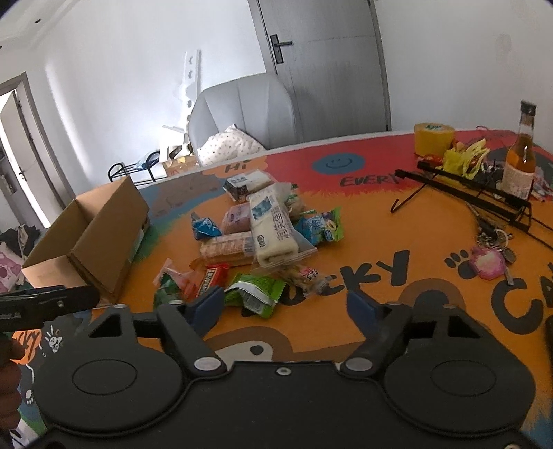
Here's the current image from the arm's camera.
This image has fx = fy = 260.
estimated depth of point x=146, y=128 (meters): 2.0
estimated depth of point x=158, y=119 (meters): 1.9
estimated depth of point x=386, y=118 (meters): 1.9
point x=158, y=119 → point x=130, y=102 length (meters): 0.4
